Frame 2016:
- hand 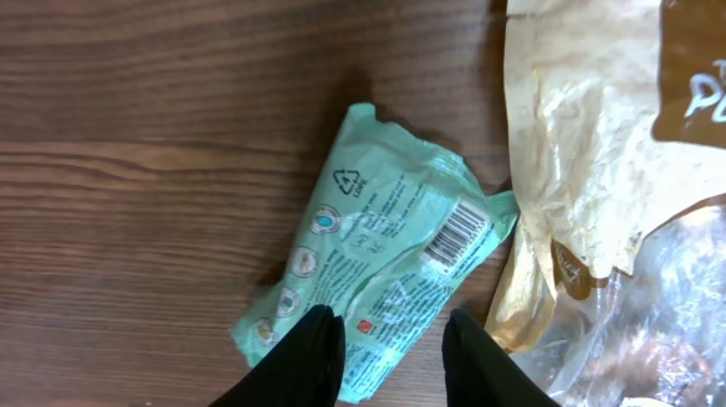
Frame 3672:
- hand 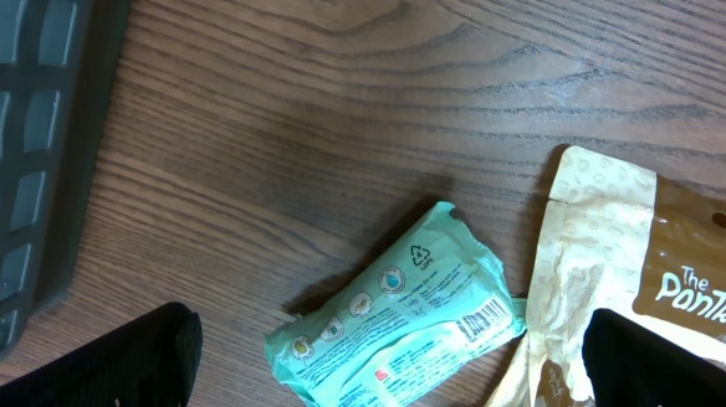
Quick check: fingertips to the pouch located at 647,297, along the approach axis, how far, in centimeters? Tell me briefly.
6.2 centimeters forward.
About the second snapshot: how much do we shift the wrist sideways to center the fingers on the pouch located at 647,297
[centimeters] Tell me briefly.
Something like 11.1 centimeters to the right.
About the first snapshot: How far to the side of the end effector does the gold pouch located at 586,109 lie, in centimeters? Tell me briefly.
6.2 centimeters to the right.
